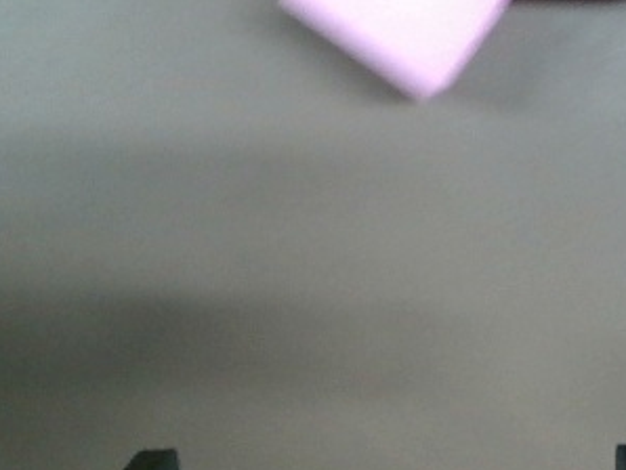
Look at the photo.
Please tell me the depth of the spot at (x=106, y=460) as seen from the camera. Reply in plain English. The spot at (x=106, y=460) sits about 38.4 cm away.
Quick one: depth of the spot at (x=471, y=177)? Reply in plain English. Approximately 34.1 cm.
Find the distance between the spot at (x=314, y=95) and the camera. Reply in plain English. The spot at (x=314, y=95) sits about 34.3 cm away.
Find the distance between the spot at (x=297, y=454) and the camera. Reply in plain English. Roughly 37.3 cm from the viewpoint.
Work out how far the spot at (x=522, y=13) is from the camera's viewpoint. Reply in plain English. About 32.6 cm from the camera.
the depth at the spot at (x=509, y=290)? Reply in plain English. I'd estimate 34.7 cm.
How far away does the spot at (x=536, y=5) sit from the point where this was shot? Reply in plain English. Maybe 32.4 cm.
